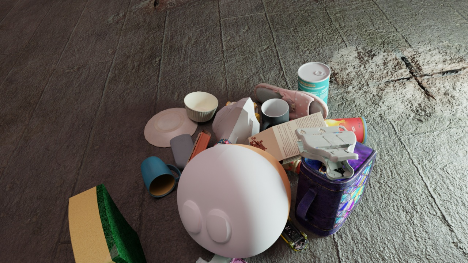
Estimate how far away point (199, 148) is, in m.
0.965
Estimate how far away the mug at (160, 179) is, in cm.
98.5
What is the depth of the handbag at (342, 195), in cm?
81.2
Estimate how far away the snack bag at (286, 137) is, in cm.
92.2
